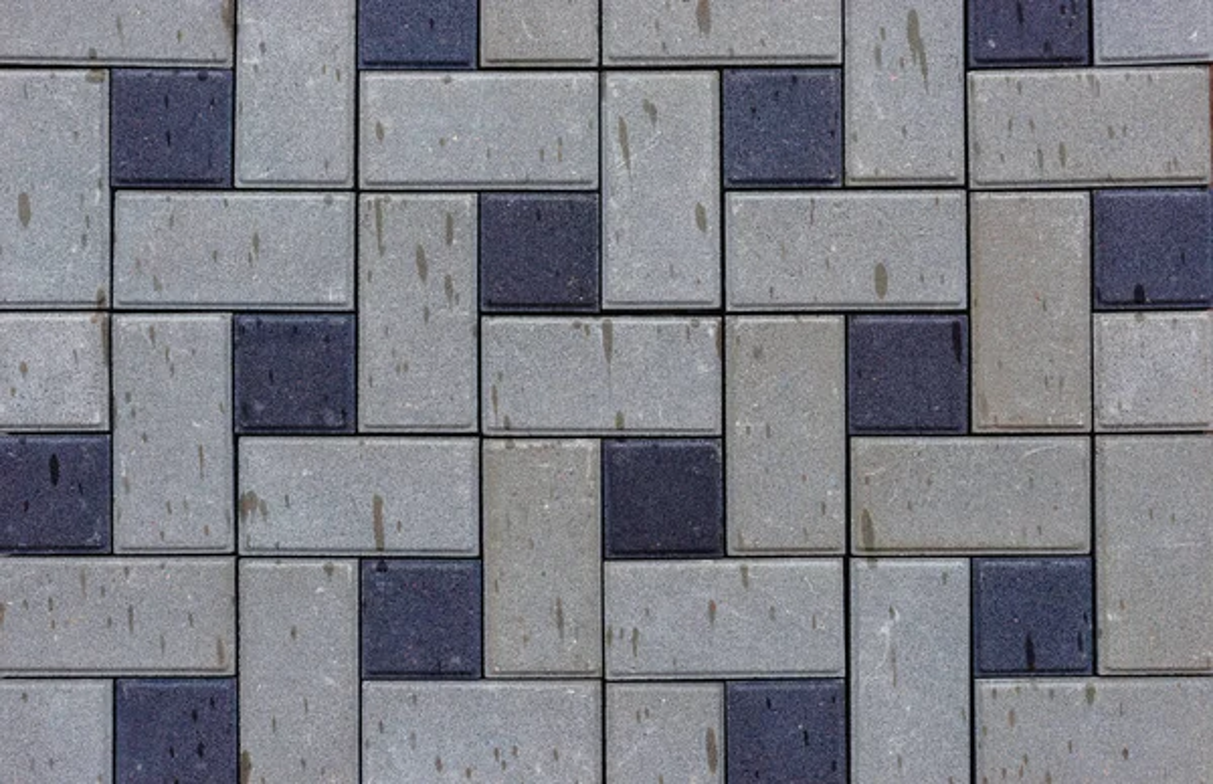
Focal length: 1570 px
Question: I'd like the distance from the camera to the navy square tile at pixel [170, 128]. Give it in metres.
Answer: That's 1.31 m.

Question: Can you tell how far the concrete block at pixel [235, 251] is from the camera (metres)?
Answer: It's 1.30 m away.

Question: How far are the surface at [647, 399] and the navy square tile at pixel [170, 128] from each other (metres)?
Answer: About 0.46 m, straight-line.

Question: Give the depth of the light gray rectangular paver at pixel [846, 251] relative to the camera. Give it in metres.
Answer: 1.31 m or so.

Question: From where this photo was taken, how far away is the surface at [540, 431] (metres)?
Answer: The surface at [540, 431] sits about 1.31 m away.

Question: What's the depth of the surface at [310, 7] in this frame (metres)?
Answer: Maybe 1.31 m.

